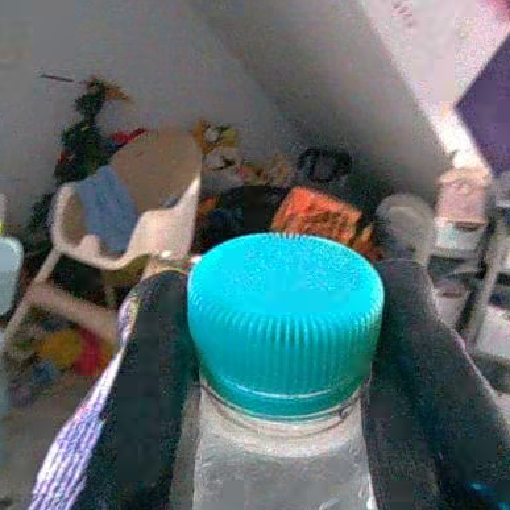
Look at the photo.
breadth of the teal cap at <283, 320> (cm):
2.8
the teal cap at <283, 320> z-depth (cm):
7.2
